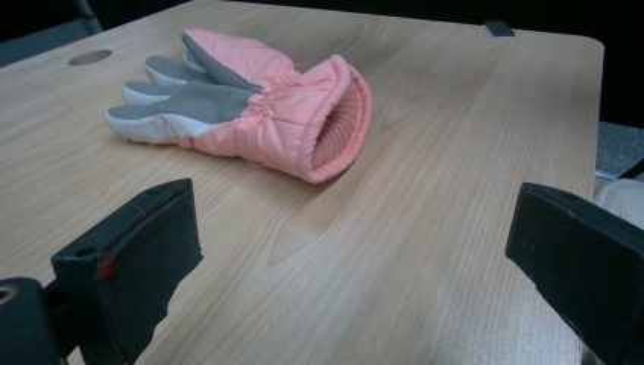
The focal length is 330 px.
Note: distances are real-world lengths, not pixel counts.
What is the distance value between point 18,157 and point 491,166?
1.115 feet

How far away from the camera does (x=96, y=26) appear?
1.39m

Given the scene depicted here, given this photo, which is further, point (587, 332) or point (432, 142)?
point (432, 142)

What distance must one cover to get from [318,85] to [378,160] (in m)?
0.06

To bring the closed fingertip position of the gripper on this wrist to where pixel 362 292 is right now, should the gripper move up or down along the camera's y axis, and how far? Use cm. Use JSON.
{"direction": "down", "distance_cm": 4.1}

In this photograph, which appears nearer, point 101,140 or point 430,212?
point 430,212

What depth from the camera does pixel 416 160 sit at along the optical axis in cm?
21.1

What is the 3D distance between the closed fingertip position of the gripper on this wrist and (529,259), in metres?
0.05

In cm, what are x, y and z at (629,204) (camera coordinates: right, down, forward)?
(19.2, 1.3, 20.4)

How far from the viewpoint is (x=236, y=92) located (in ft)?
0.71

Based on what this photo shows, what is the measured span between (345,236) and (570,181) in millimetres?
134

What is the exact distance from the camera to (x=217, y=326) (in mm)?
140

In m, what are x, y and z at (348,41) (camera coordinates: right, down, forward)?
(0.030, -0.159, 0.372)

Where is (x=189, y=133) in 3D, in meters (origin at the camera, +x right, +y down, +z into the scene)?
(-0.090, -0.034, 0.221)

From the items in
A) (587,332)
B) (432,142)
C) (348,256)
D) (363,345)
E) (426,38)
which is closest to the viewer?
(587,332)

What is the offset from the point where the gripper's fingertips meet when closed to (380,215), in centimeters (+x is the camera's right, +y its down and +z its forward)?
(2.2, 1.0, 6.6)

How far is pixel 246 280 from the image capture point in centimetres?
15.6

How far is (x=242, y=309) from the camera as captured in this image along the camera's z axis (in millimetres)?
145

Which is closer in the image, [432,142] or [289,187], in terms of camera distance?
[289,187]

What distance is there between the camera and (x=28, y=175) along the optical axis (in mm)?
232

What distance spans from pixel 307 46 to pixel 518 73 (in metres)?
0.21

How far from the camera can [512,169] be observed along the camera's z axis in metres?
0.20

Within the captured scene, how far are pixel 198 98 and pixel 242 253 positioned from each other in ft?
0.40

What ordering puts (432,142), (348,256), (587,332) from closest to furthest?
1. (587,332)
2. (348,256)
3. (432,142)

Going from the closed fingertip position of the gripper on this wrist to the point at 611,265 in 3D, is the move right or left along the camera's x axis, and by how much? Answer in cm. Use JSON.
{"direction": "right", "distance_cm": 4.7}

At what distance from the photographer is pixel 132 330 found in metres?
0.06

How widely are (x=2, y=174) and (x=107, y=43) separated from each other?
0.924 feet
